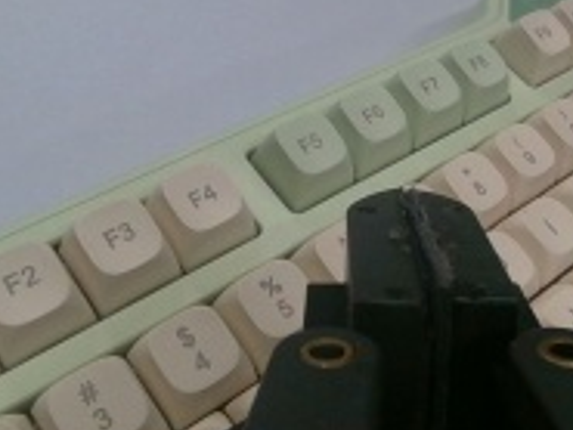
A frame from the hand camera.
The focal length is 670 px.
[request] Determine whether the keyboard at (x=144, y=239) is located at a distance greater than 8 centimetres from the camera.
[reply] Yes.
[request] How far back from the lens is the spot at (x=552, y=106), in centimeters?
[reply] 17
[request] Work out how far the spot at (x=438, y=375) is from the camera's viewpoint. (Unit: centimeters)
[reply] 8
[request] Distance to the spot at (x=140, y=7) exceeds distance to the spot at (x=546, y=279) by how much, in centimeters?
[reply] 9
[request] i need the depth for the spot at (x=509, y=4)
(Unit: centimeters)
[reply] 21
[request] What's the camera depth reading for the spot at (x=97, y=162), in centimeters?
[reply] 19
[request] Say the depth of the spot at (x=509, y=119). (Unit: centimeters)
[reply] 18
